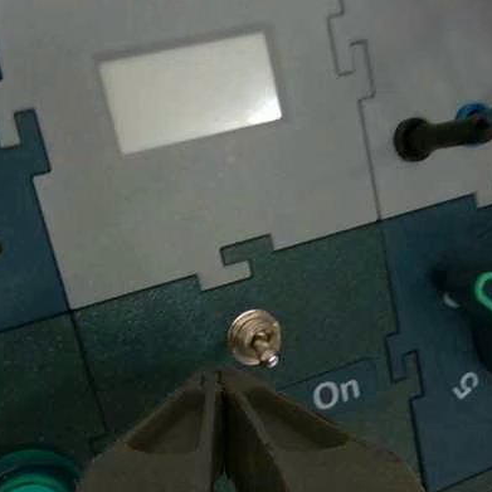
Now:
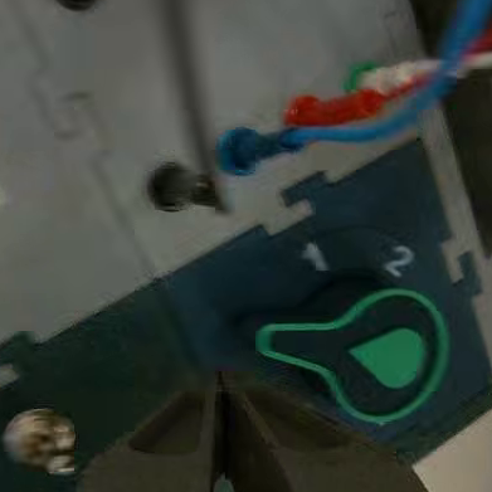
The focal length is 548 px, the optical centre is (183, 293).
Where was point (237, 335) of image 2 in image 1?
[435, 286]
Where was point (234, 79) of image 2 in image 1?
[479, 62]
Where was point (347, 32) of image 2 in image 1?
out of view
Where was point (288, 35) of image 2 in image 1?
out of view
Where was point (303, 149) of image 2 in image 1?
out of view
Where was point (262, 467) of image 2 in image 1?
on the gripper
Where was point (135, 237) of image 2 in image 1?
[373, 176]
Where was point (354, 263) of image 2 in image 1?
out of view
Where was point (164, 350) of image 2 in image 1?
[372, 286]
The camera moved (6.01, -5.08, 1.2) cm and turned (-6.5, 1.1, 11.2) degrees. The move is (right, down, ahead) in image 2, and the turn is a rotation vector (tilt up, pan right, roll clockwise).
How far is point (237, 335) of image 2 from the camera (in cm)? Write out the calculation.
In image 1: (435, 286)
Lens distortion: small
Corrected for the turn = (435, 286) rotated by (6.5, -1.1, -11.2) degrees = (413, 176)
Shift in x = 413 - 237 = 176 px
Pixels from centre = 413 - 183 = 230 px
Depth = (focal length * move right - pixels from centre * move ahead) / shift = (548 * 6.01 - 230 * 1.2) / 176 = (3293.48 - 276) / 176 = 3017.48 / 176 = 17.1 cm
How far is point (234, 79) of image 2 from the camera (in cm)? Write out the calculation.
In image 1: (479, 62)
Lens distortion: small
Corrected for the turn = (479, 62) rotated by (6.5, -1.1, -11.2) degrees = (425, -69)
Shift in x = 425 - 234 = 191 px
Pixels from centre = 425 - 183 = 242 px
Depth = (focal length * move right - pixels from centre * move ahead) / shift = (548 * 6.01 - 242 * 1.2) / 191 = (3293.48 - 290.4) / 191 = 3003.08 / 191 = 15.7 cm
